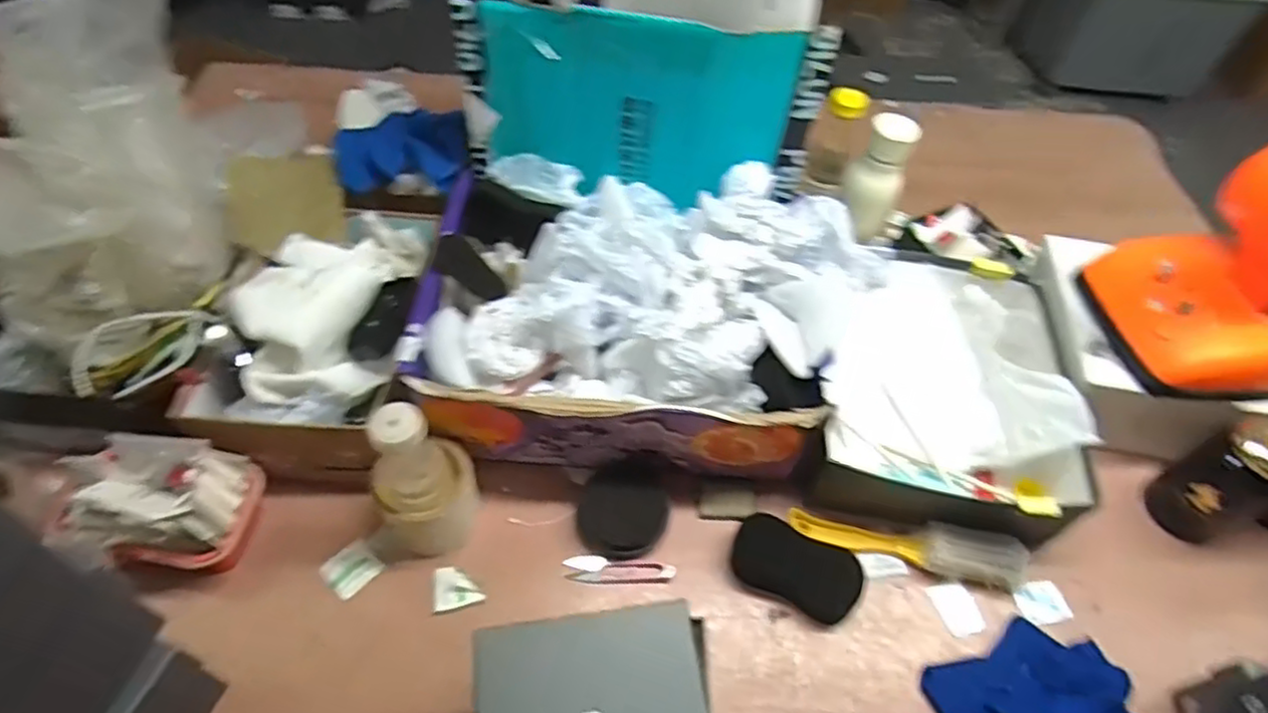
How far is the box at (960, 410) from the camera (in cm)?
77.0
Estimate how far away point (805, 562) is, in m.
0.66
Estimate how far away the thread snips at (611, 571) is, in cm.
67.1
